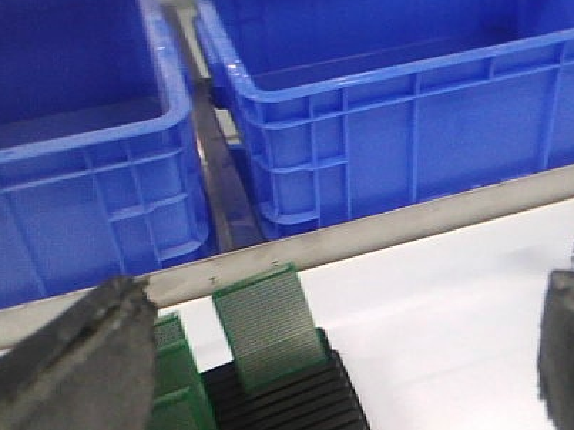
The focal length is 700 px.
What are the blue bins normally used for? Storing and carrying items
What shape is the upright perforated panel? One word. Rectangular
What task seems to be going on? A robot or hand-held gripper seems to be handling green boards on a white work surface.
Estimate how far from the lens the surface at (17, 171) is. 516 mm
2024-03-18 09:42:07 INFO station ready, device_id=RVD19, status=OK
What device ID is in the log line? The device ID in the log line is RVD19.
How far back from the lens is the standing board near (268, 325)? 483 mm
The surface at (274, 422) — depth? 464 mm
